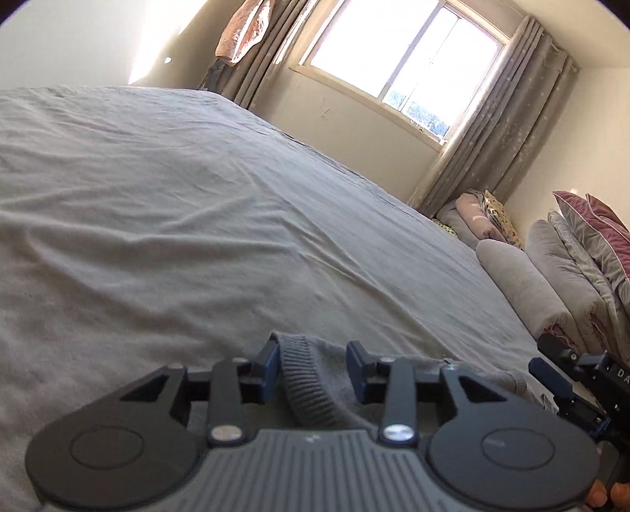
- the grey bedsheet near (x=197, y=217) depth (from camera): 25 centimetres
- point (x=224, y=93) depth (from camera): 179 centimetres
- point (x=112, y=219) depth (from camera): 18 centimetres
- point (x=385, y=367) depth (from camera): 10 centimetres
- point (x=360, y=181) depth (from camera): 105 centimetres
